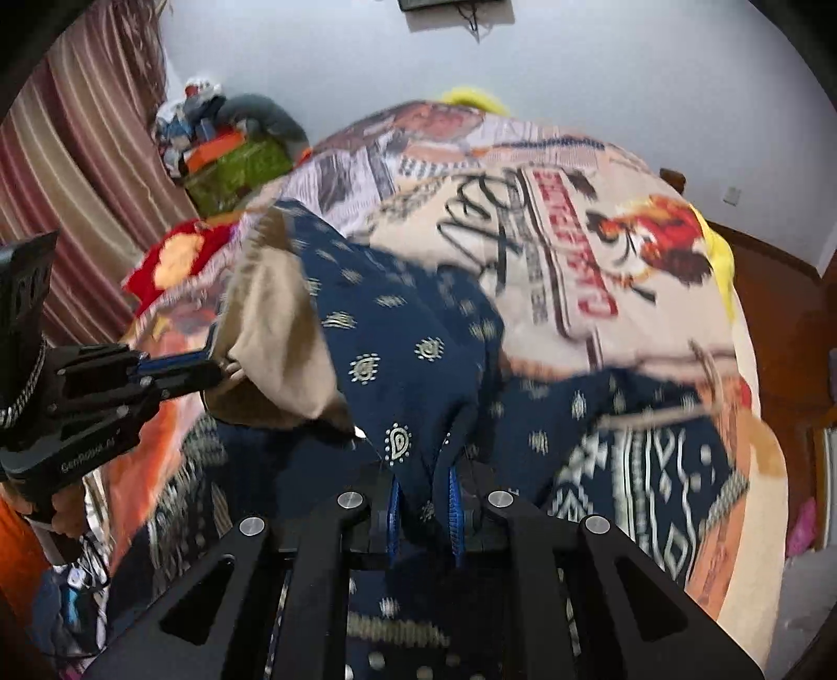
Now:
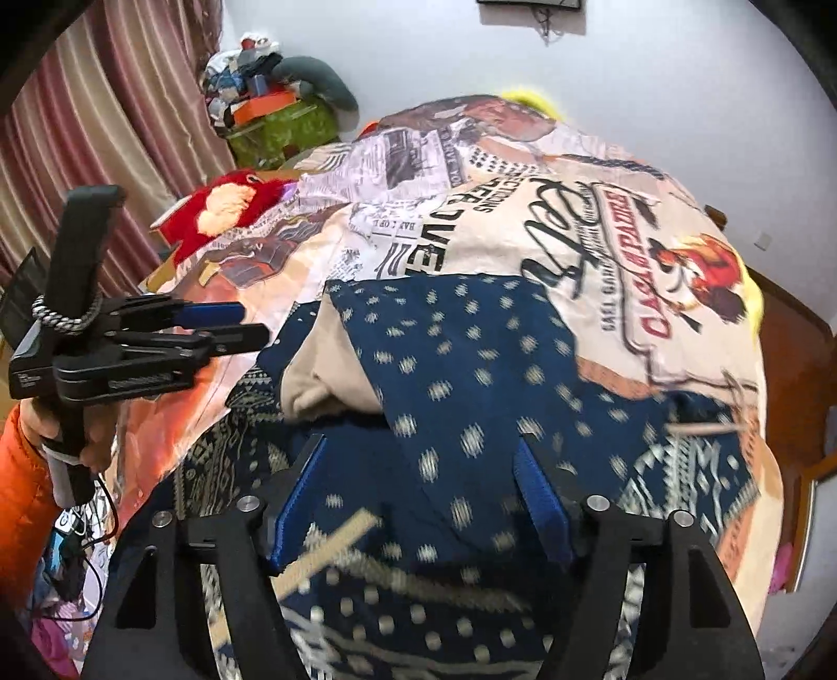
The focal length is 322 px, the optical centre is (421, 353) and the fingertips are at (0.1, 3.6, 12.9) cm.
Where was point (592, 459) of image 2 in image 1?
[520, 472]
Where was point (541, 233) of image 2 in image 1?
[456, 232]
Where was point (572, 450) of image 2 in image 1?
[493, 459]
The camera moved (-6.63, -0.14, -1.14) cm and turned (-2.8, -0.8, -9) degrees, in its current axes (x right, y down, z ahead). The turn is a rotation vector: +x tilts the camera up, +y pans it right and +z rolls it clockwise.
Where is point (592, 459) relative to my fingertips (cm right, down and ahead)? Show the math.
Same point in image 1: (520, 472)
Lens distortion: too large to triangulate
Estimated depth ≈ 16.4 cm
Right of the camera ≈ 10.1 cm
Down from the camera ≈ 6.3 cm
From the fingertips = (right, down, depth) − fingertips = (10.1, 6.3, 16.4) − (0.1, 3.6, 12.9) = (10.0, 2.7, 3.5) cm
Would the fingertips close on that exact spot? no
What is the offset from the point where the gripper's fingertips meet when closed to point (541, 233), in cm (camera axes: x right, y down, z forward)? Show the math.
Same point in image 1: (456, 232)
Lens distortion: too large to triangulate
Estimated depth ≈ 29.7 cm
Right of the camera ≈ 12.3 cm
Down from the camera ≈ -12.2 cm
From the fingertips = (right, down, depth) − fingertips = (12.3, -12.2, 29.7) − (0.1, 3.6, 12.9) = (12.2, -15.8, 16.8) cm
Would the fingertips close on that exact spot? no
